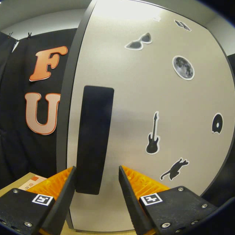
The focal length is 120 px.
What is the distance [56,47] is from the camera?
605mm

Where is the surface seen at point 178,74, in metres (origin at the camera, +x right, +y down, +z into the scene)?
(0.093, -0.072, 0.153)

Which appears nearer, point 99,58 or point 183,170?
point 99,58

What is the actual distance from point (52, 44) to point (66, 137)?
862 mm

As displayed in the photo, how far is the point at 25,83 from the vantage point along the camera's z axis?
600 millimetres

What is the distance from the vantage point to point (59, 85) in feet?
2.024

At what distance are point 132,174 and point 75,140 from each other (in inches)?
3.30

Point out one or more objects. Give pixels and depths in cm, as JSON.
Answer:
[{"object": "moon", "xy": [183, 67], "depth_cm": 15.4}, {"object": "cat", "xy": [174, 168], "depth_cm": 16.1}, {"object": "cabinet door", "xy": [153, 102], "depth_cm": 15.0}, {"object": "guitar", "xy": [153, 134], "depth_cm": 15.2}, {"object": "envelope", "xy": [30, 182], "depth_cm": 36.2}]

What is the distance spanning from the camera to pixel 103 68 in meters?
0.140

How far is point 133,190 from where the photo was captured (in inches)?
3.54

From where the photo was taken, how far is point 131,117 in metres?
0.147

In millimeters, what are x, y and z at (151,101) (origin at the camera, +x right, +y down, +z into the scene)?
(45, -24, 150)

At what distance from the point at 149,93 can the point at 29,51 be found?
0.978m

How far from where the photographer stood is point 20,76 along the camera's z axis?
592 millimetres

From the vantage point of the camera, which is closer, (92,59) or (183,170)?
(92,59)

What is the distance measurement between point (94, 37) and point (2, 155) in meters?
1.003

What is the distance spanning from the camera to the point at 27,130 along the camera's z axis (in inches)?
24.36
